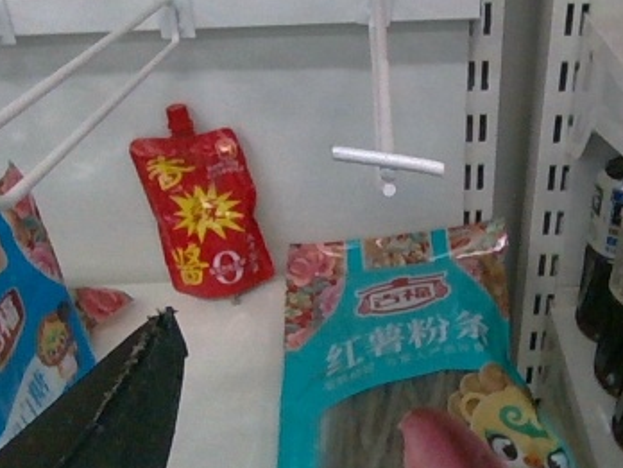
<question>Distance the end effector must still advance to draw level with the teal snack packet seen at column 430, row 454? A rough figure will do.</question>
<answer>Approx. 22 centimetres.</answer>
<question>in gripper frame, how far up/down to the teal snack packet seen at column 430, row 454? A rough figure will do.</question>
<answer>Down: 30 centimetres.</answer>
